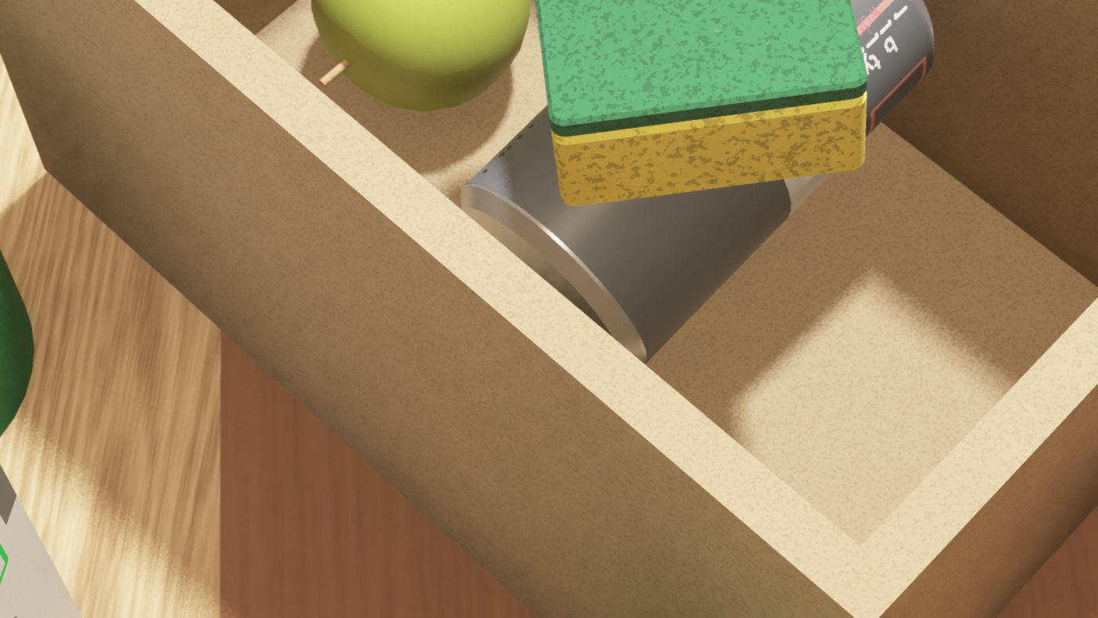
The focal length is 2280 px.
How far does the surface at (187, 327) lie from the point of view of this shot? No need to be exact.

67 cm.

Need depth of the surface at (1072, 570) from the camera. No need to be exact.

The camera is 63 cm from the surface at (1072, 570).

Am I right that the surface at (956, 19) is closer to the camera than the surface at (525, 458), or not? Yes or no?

no

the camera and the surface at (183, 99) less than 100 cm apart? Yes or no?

yes

